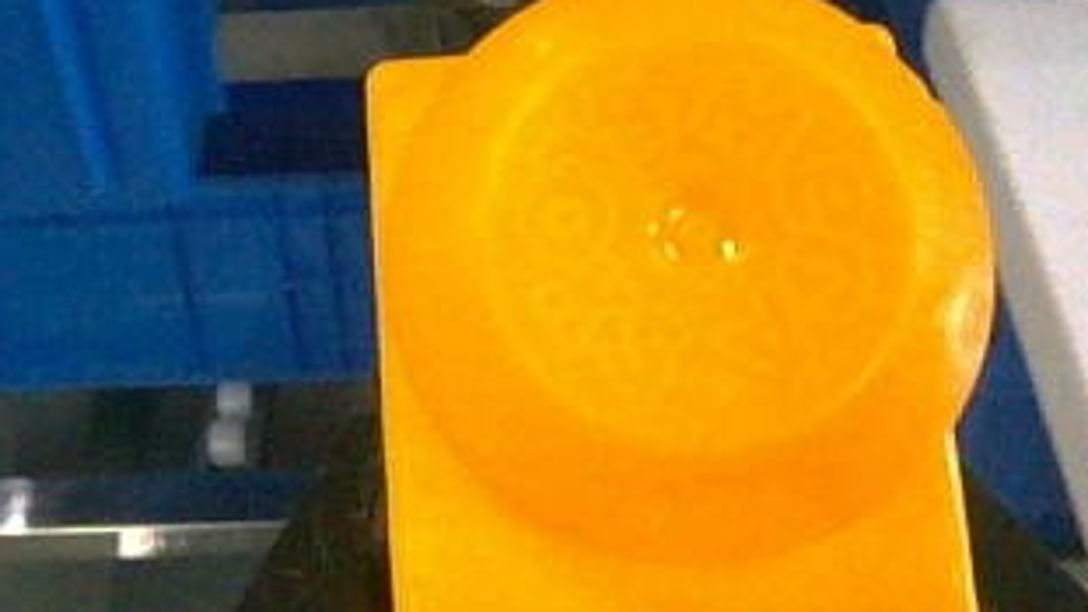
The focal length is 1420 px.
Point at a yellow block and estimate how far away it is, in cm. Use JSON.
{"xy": [683, 229], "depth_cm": 6.7}
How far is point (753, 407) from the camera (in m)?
0.066
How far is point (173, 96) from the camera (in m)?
0.420
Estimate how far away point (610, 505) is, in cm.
6.6
